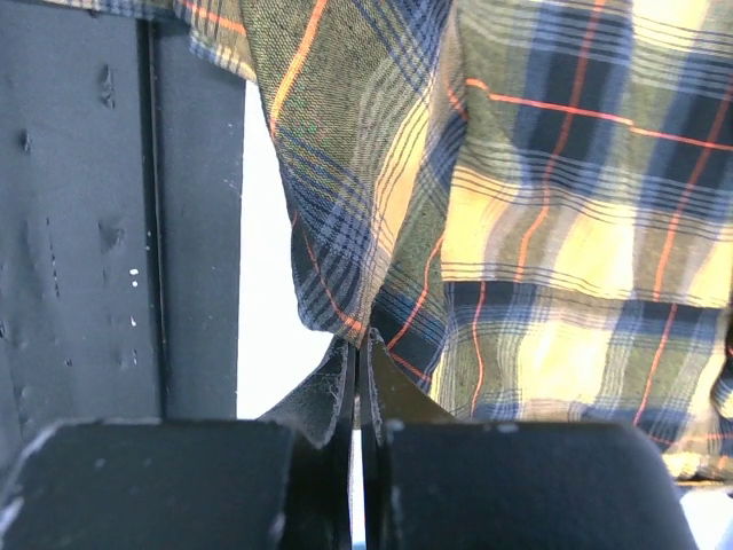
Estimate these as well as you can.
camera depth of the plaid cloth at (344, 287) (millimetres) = 142
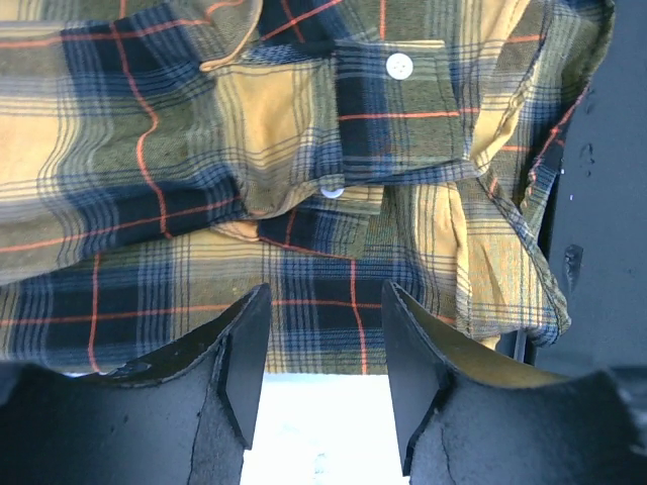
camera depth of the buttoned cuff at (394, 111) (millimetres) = 183
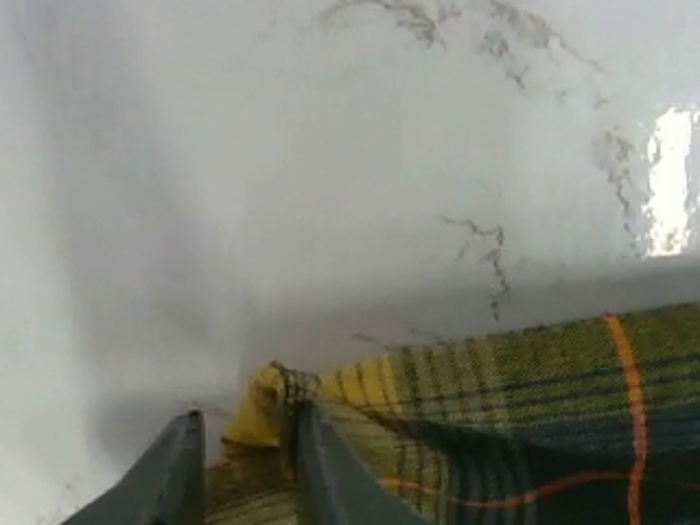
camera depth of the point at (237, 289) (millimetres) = 164
